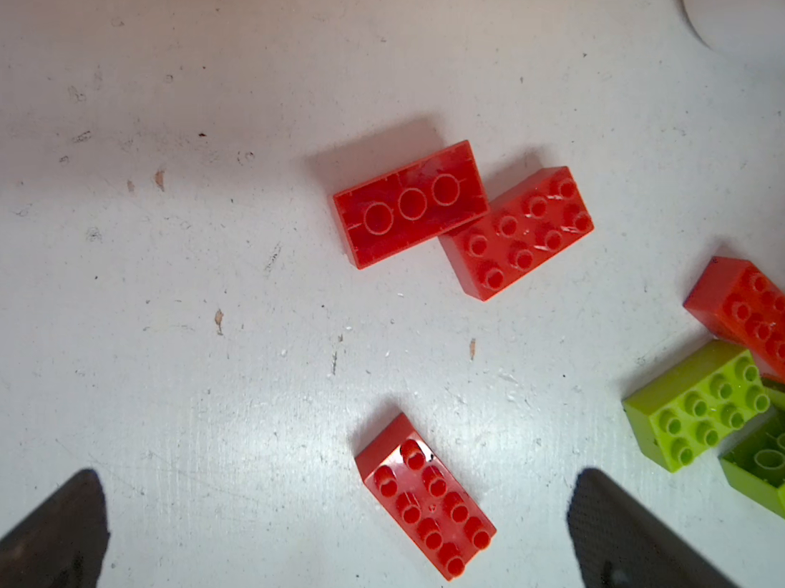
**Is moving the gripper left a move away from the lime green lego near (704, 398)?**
yes

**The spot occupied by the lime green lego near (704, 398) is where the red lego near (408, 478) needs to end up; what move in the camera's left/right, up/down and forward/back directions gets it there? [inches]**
right by 5.9 in / up by 1.0 in / forward by 0.9 in

